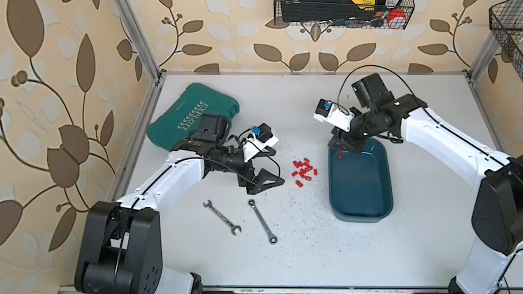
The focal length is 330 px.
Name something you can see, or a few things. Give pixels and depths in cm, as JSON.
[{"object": "red round tape measure", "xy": [396, 17], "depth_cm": 87.8}]
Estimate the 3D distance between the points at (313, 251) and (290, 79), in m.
0.616
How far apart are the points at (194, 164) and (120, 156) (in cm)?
60.2
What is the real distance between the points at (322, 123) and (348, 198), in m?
0.253
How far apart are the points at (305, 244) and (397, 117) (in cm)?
43.5
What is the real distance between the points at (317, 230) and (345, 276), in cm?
12.9
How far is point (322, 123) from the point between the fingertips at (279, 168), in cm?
15.7
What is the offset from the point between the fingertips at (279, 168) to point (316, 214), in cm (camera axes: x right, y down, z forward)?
9.6, 13.8, 7.5
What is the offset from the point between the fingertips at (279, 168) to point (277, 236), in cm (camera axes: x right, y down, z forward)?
-0.8, 18.4, 4.5
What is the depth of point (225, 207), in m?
0.915
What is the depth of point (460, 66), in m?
1.228
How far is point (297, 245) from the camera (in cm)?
84.9
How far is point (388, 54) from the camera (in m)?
1.200
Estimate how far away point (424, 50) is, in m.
1.185
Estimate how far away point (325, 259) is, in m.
0.831
